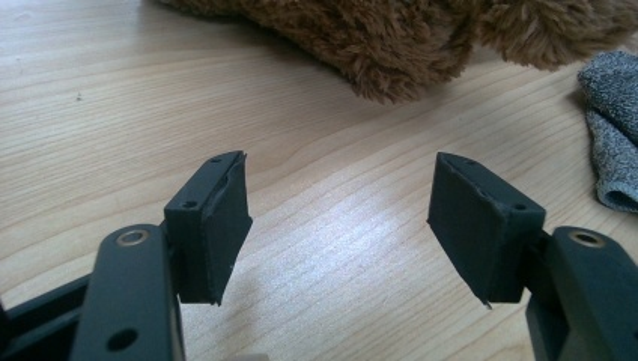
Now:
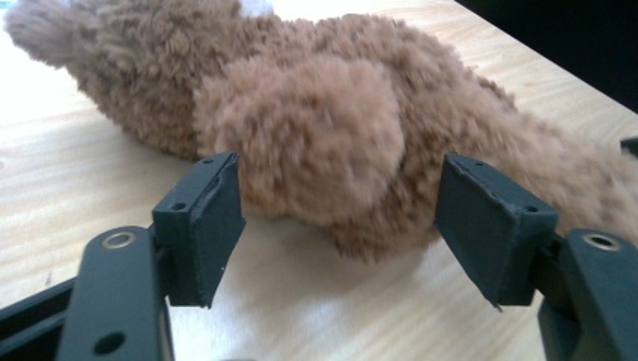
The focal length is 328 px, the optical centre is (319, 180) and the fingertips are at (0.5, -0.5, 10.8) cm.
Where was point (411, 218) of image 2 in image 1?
[429, 27]
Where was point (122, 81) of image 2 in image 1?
out of view
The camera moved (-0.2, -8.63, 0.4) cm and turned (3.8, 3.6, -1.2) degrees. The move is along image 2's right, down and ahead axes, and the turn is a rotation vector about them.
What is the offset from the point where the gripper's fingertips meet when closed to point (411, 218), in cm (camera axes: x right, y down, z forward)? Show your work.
Match in image 1: (429, 27)
Lens distortion: small
Without the rotation = (429, 27) rotated by (-3.8, -3.6, 1.2) degrees = (407, 57)
Parallax in y = 57 - 218 = -161 px
Pixels from centre = 57 - 180 = -123 px
Depth = (focal length · move down - pixels from centre · move ahead) / parallax = (328 · (-8.63) - (-123) · 0.4) / (-161) = (-2830.64 - (-49.2)) / (-161) = -2781.44 / (-161) = 17.3 cm
Right of the camera = (x - centre x) · depth / focal length = (411 - 319) · 17.3 / 328 = 4.9 cm
Down from the camera = (y - centre y) · depth / focal length = (218 - 180) · 17.3 / 328 = 2.0 cm
Offset = (right, down, depth) - fingertips = (4.9, 2.0, 17.3) - (0.5, -0.5, 10.8) = (4.4, 2.5, 6.5) cm
If I closed now, would that point be between the fingertips? no
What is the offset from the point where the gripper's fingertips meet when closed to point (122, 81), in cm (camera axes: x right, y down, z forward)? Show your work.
Match in image 1: out of view, so can't triangulate
Depth ≈ 18.8 cm
Right of the camera = (x - centre x) · depth / focal length = (122 - 319) · 18.8 / 328 = -11.3 cm
Down from the camera = (y - centre y) · depth / focal length = (81 - 180) · 18.8 / 328 = -5.7 cm
Offset = (right, down, depth) - fingertips = (-11.3, -5.7, 18.8) - (0.5, -0.5, 10.8) = (-11.8, -5.2, 8.0) cm
If I closed now, would that point be between the fingertips? no
